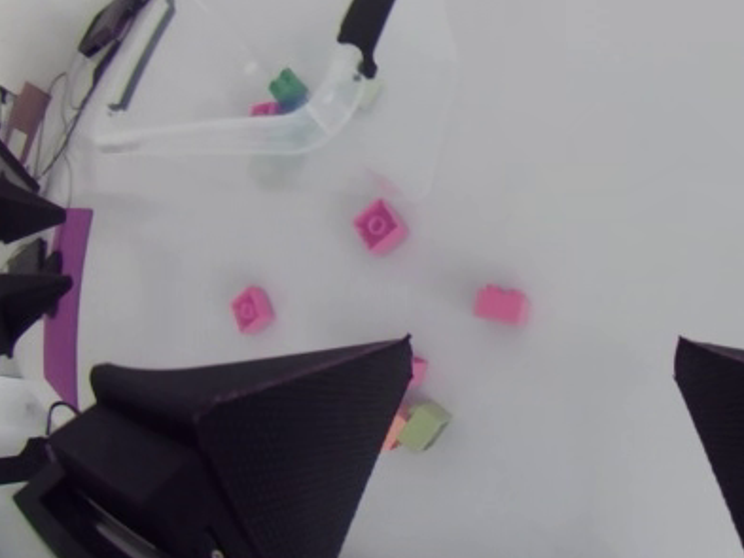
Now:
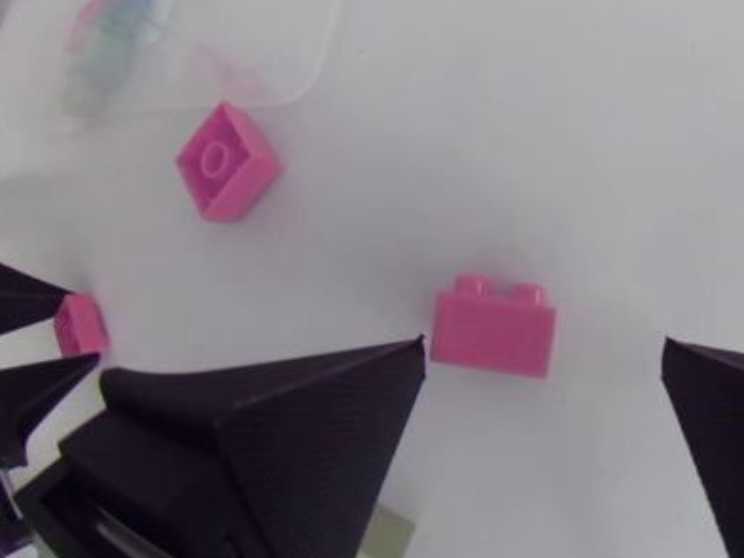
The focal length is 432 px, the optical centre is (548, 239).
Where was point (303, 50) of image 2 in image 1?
[422, 175]
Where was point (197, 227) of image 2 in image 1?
[363, 259]
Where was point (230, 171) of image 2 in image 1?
[386, 232]
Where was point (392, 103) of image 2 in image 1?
[467, 208]
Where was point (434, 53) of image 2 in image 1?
[487, 186]
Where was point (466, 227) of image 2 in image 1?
[497, 268]
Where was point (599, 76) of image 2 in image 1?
[563, 200]
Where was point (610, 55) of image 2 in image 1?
[569, 189]
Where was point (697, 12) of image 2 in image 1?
[620, 160]
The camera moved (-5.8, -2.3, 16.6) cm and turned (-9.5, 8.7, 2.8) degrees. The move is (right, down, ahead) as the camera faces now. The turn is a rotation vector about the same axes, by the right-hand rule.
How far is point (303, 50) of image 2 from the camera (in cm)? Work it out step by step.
Match in image 1: (422, 175)
Lens distortion: too large to triangulate
Estimated depth ≈ 14.0 cm
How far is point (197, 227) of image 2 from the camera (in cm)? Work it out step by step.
Match in image 1: (363, 259)
Lens distortion: too large to triangulate
Estimated depth ≈ 13.3 cm
